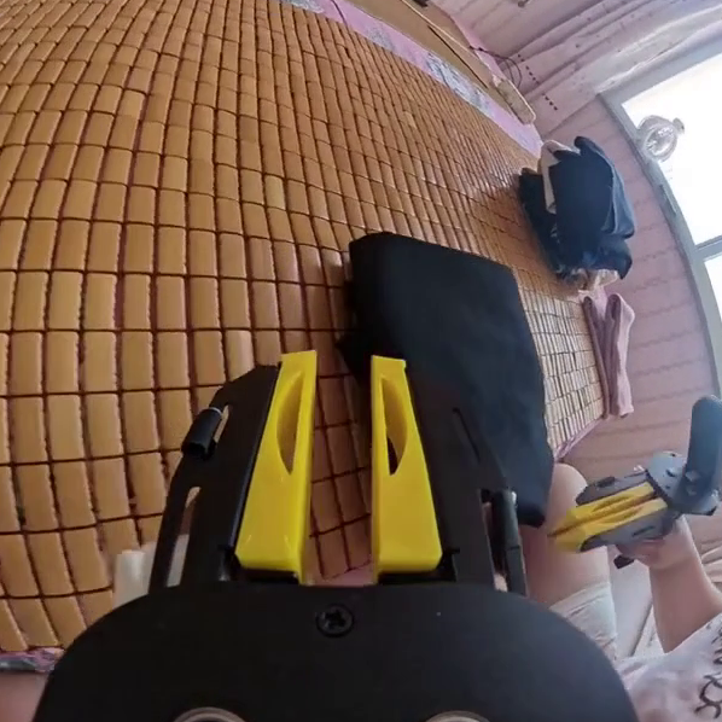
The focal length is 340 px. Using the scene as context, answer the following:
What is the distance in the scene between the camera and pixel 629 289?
64.20 inches

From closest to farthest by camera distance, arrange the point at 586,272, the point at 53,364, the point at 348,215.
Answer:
the point at 53,364 → the point at 348,215 → the point at 586,272

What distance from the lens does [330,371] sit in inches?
13.40

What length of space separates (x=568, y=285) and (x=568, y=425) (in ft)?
1.504

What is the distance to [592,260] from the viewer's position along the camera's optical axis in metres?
0.712

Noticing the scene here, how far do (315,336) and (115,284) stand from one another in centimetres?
19.3

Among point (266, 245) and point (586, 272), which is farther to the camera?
point (586, 272)

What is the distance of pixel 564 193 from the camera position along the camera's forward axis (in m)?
0.710

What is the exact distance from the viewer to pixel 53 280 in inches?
7.70

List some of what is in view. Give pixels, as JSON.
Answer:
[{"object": "bamboo mat", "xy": [30, 221]}]

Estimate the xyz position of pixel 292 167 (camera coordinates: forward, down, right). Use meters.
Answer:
(0.375, -0.239, -0.083)

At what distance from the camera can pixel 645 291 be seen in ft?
5.117

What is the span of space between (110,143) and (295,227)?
0.223 metres

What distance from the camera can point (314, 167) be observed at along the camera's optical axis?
399 mm

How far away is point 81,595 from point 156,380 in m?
0.181

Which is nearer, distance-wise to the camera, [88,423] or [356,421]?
[88,423]

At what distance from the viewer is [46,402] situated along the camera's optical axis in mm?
181

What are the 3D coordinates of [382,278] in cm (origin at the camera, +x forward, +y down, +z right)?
(33.7, -8.3, 2.2)
